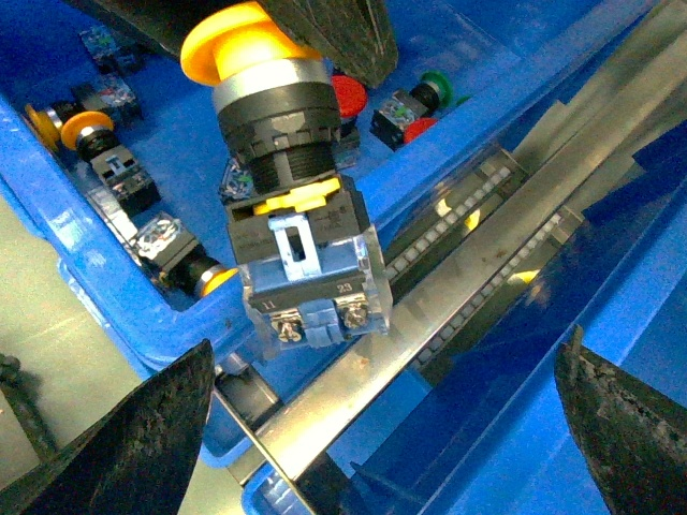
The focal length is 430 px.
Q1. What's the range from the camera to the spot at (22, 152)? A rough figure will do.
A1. roughly 162 millimetres

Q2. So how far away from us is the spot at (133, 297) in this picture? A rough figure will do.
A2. roughly 144 millimetres

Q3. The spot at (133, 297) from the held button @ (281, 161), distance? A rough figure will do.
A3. roughly 77 millimetres

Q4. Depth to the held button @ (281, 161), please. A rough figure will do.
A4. roughly 105 millimetres

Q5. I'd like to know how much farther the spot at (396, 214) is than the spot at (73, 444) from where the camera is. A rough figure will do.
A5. roughly 115 millimetres

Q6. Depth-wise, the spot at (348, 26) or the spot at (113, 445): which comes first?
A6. the spot at (113, 445)

